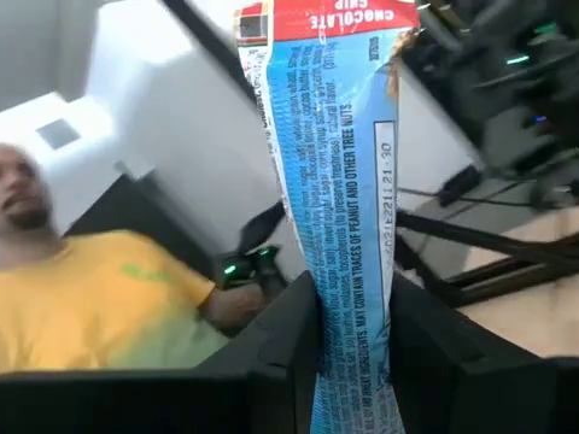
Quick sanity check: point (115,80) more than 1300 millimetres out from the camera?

yes

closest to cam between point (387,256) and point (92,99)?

Should be point (387,256).

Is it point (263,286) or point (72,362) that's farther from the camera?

The farther one is point (263,286).

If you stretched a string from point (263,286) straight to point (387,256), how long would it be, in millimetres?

770 millimetres

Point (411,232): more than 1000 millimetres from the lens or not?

no

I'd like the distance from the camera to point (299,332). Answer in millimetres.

Roughly 69 millimetres from the viewpoint.

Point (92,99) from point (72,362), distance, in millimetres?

About 2962 millimetres, straight-line.

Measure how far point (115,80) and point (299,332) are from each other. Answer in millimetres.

3354 millimetres or so.

